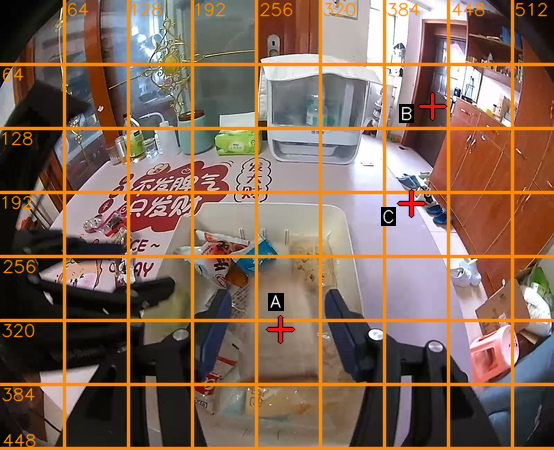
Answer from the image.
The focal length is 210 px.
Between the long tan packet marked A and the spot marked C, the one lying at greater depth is the spot marked C.
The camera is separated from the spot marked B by 183.4cm.
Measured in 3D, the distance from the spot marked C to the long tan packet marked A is 45.7cm.
